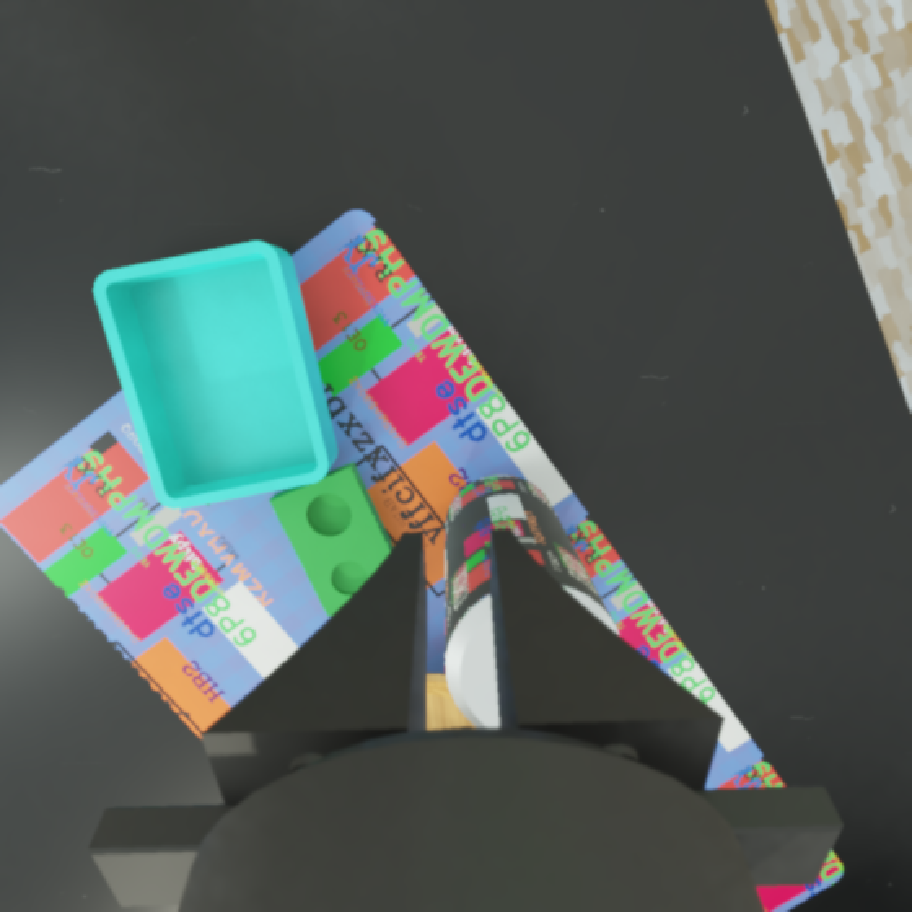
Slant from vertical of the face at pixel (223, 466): 90°
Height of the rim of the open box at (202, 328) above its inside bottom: 2.3 centimeters
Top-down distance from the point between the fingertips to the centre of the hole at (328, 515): 7.2 centimeters
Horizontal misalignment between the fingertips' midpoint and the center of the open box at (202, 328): 10.0 centimeters
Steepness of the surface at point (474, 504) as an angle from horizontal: 90°
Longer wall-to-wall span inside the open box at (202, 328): 9.2 centimeters
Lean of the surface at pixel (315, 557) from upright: 90°
